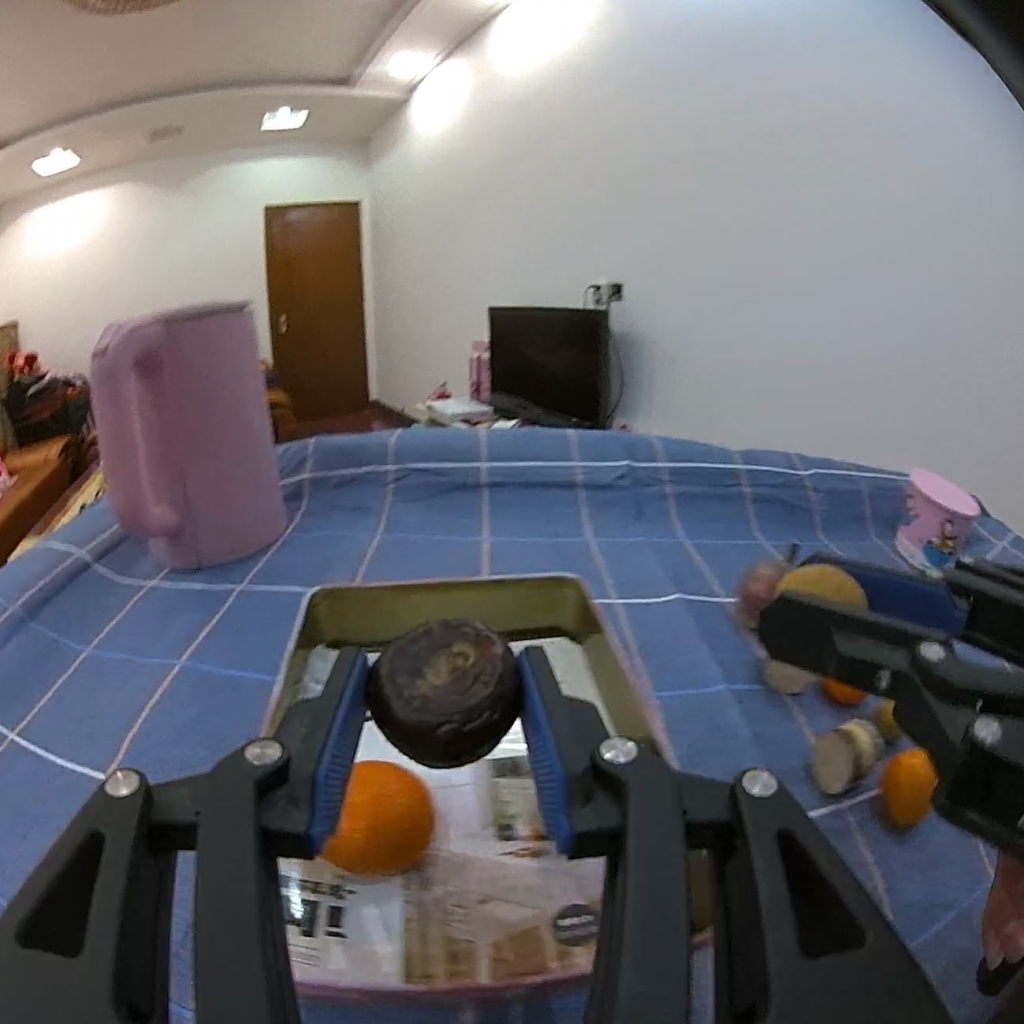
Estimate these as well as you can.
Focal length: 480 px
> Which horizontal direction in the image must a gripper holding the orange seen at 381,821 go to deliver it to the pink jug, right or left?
left
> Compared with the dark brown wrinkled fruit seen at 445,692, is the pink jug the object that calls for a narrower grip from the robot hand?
no
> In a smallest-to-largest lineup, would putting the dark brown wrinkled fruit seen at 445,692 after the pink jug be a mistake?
yes
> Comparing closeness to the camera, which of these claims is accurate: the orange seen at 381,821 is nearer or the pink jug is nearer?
the orange is nearer
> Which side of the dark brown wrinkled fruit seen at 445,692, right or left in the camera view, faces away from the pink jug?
right
